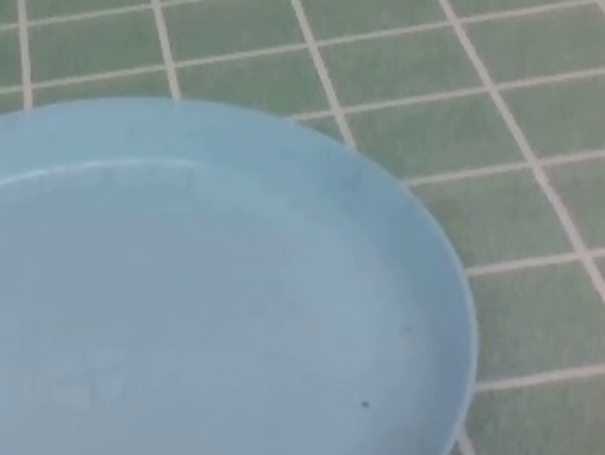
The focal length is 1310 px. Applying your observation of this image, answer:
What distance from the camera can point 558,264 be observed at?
0.361 meters

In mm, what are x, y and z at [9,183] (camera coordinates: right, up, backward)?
(-86, 13, -381)

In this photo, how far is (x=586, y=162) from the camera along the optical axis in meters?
0.392

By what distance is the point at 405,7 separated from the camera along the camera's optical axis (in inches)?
17.69

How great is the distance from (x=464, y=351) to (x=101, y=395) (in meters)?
0.089

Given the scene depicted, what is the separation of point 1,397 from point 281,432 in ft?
0.233

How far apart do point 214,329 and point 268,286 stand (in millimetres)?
21

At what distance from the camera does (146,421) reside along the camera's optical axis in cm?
32.0

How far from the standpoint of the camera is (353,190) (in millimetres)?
368

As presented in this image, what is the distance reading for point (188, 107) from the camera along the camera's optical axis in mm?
391

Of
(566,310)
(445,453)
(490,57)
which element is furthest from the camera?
(490,57)

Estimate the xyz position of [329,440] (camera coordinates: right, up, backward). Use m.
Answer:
(0.006, -0.051, -0.316)

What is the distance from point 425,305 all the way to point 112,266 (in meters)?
0.085

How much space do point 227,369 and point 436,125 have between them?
0.115m

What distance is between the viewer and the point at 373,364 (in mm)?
332

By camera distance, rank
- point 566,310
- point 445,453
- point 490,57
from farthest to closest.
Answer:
point 490,57
point 566,310
point 445,453

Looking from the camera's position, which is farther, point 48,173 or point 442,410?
point 48,173

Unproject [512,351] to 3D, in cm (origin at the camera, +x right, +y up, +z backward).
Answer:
(5.2, -3.1, -33.9)

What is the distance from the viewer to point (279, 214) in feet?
1.221

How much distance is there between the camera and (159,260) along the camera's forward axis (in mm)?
360

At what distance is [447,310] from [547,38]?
137 millimetres

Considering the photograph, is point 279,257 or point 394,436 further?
point 279,257

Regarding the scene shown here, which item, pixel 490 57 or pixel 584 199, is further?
pixel 490 57
